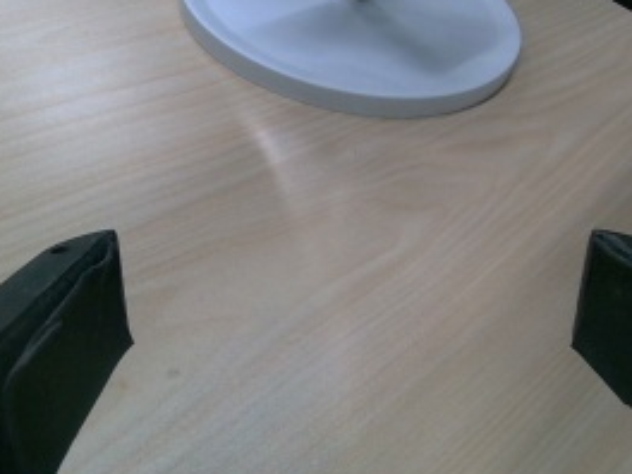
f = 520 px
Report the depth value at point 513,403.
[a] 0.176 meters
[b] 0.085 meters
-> [a]
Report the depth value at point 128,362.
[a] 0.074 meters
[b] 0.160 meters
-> [b]
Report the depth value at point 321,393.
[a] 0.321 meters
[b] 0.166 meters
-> [b]
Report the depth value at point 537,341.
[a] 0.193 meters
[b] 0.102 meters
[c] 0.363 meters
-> [a]
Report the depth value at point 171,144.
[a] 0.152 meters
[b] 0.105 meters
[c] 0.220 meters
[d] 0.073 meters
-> [c]
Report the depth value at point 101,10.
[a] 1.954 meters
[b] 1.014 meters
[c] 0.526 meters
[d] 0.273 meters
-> [d]
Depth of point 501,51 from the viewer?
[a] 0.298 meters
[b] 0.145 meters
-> [a]
